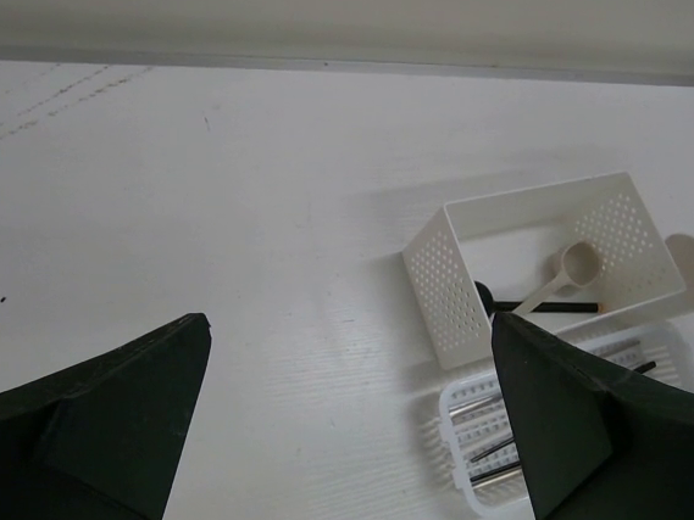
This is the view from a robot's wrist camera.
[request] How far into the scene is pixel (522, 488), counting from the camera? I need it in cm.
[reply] 38.2
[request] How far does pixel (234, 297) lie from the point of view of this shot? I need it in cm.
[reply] 40.7
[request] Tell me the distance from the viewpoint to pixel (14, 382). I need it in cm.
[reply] 35.0
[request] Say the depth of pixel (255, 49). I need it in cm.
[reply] 50.9
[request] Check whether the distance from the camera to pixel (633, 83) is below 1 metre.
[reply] Yep.
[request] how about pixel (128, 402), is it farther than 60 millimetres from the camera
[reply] Yep.
